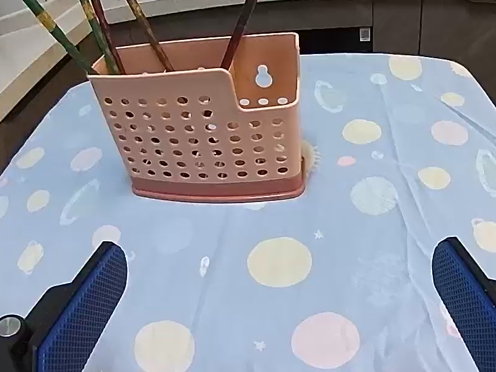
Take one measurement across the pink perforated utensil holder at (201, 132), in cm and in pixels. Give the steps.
True size ~ 16.0 cm
Edge pixels: (192, 39), (202, 201)
Size in the image = sqrt((202 - 192)**2 + (201 - 39)**2) = 162 px
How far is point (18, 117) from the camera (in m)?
0.576
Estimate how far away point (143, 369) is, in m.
0.236
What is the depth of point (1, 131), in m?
0.534
